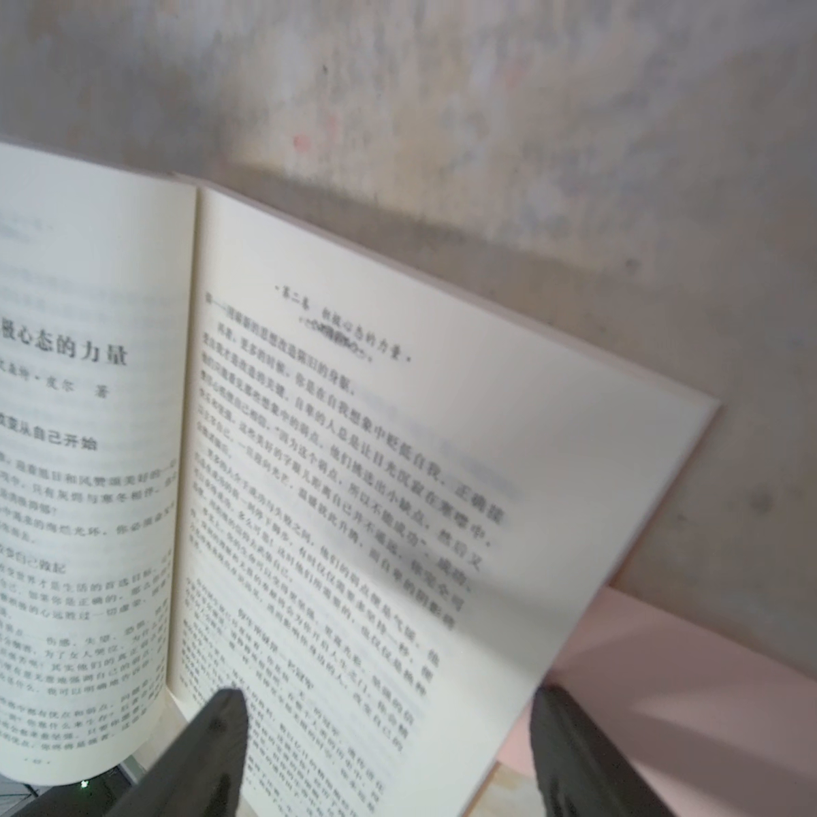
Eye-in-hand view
Which side of the book do I nudge, right or left, so it ends up farther from the middle of the image?
Answer:
Right.
If one arm comes in from the left edge of the photo and another from the right, which arm is nearer to the book, right or left?
Answer:
Left.
